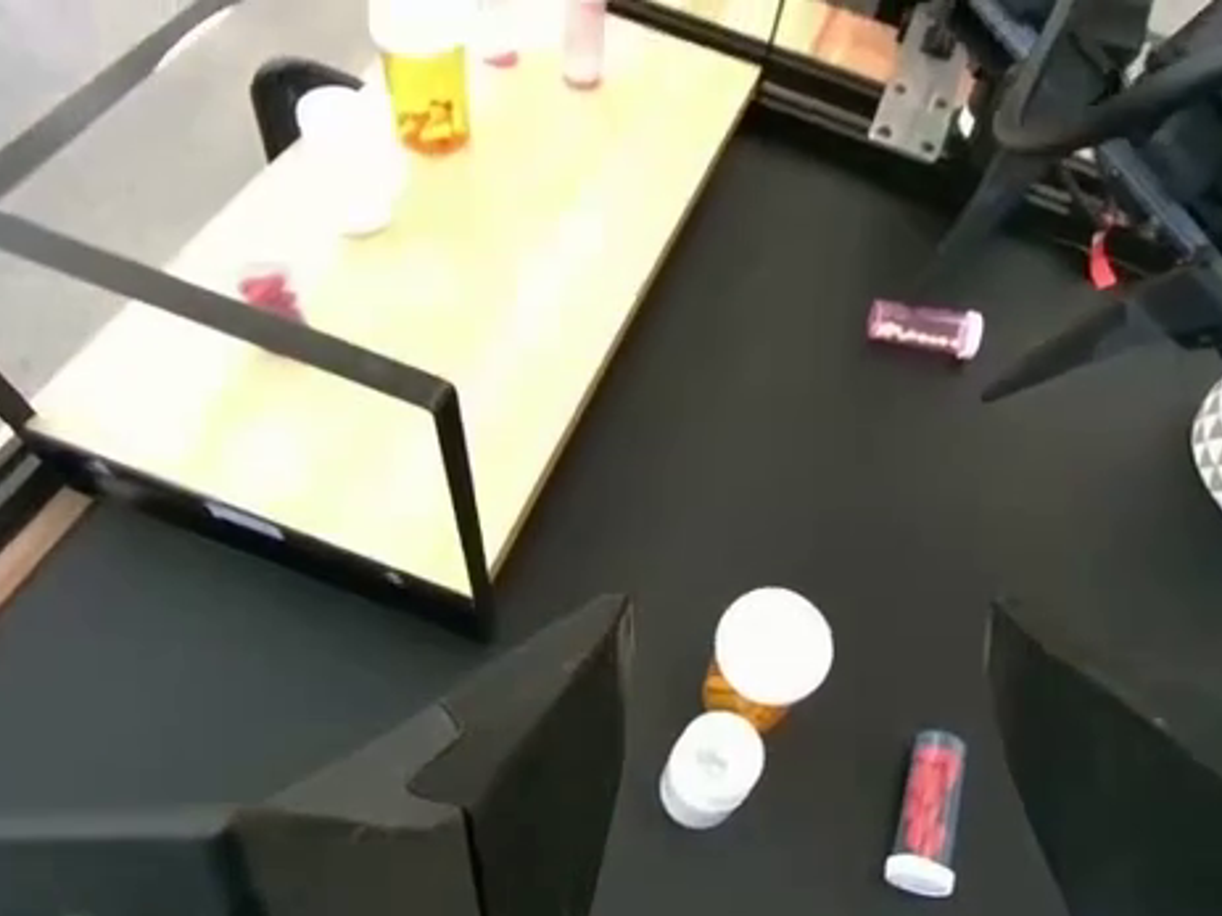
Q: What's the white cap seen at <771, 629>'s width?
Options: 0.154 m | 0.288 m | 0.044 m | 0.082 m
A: 0.044 m
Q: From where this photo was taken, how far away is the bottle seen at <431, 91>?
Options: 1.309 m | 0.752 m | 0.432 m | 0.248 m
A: 0.432 m
